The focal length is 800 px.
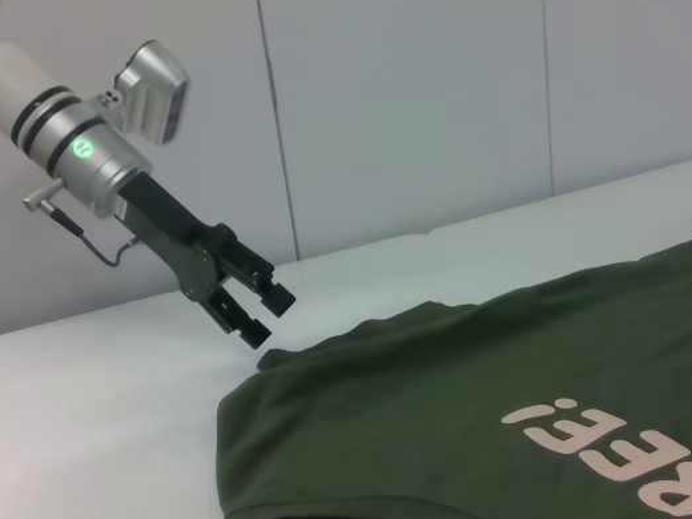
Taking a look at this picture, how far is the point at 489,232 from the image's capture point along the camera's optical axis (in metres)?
0.952

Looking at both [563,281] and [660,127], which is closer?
[563,281]

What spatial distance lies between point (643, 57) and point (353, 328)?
703mm

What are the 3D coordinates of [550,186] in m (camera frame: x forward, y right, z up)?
(1.121, 0.285, 0.101)

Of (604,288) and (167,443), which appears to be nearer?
(167,443)

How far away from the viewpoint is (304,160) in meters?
0.965

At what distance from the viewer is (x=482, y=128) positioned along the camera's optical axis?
3.471 feet

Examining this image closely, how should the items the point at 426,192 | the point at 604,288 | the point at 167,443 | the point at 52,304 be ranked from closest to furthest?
the point at 167,443 → the point at 604,288 → the point at 52,304 → the point at 426,192

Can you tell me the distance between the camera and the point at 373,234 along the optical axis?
1.019 m

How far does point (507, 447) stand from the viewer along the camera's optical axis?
1.470ft

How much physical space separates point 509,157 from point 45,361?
0.645 metres

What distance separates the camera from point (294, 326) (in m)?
0.723

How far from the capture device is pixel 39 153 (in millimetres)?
607

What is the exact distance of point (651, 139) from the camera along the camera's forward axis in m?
1.178

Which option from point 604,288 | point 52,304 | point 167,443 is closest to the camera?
point 167,443

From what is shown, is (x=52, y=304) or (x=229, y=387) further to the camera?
(x=52, y=304)

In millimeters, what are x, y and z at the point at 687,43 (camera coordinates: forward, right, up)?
(1172, 495, 314)

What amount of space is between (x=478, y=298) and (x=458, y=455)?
0.293 meters

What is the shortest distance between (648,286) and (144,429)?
0.424 meters

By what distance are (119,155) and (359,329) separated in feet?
0.759

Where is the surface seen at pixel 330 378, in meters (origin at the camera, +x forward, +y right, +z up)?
(0.553, -0.011, -0.082)

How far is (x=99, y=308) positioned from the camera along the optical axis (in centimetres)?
89.5

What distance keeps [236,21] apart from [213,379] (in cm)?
44.9
